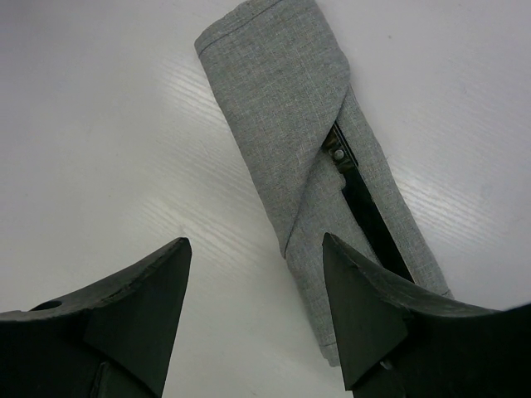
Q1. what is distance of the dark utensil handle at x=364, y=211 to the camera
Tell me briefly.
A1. The camera sees the dark utensil handle at x=364, y=211 at a depth of 8.6 in.

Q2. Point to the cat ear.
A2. I can't answer that: there isn't a cat ear in the photo.

